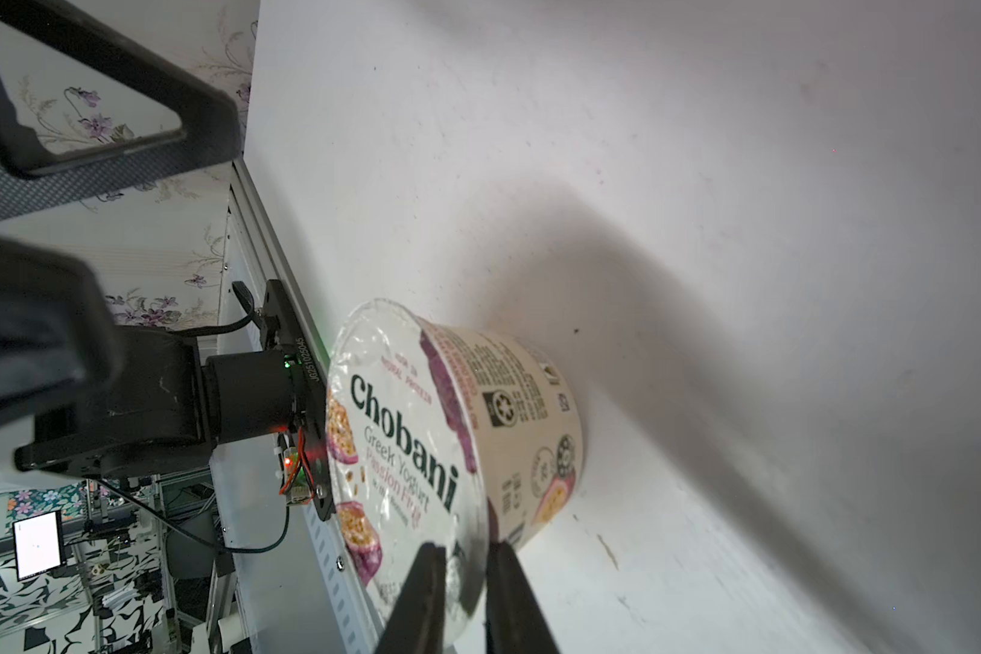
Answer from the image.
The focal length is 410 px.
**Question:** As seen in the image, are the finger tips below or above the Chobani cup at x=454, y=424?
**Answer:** In the image, the finger tips are below the Chobani cup at x=454, y=424.

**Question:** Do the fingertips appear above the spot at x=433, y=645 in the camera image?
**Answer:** Yes.

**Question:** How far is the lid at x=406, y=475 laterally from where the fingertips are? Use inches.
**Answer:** Something like 0.5 inches to the left.

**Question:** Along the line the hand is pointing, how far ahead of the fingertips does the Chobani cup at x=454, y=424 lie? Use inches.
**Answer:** 0.5 inches or so.

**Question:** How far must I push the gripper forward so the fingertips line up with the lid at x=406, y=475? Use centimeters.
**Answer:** 2.0 centimeters along the approach axis.

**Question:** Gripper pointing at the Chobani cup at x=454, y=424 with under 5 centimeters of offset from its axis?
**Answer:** Yes.

